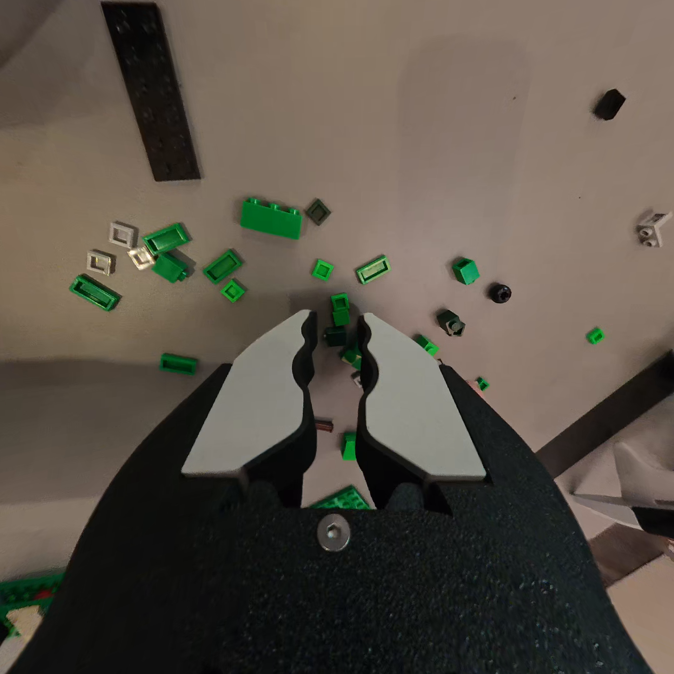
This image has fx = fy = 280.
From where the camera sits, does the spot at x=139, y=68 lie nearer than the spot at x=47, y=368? Yes.
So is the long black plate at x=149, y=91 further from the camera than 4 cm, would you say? Yes.
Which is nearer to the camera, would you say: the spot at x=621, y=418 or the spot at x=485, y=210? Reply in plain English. The spot at x=485, y=210 sits closer.
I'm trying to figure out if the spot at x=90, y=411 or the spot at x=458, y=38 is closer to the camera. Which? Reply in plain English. I'd say the spot at x=458, y=38.
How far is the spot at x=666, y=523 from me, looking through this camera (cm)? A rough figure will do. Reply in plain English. Depth: 19 cm.
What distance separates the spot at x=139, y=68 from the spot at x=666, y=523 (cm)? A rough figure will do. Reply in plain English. roughly 37 cm
